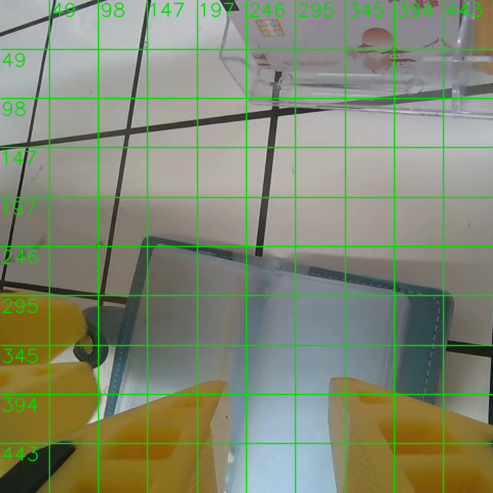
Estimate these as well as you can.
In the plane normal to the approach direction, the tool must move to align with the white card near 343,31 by 1 inch right and 3 inches up.
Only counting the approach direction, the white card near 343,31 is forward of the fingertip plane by 4 inches.
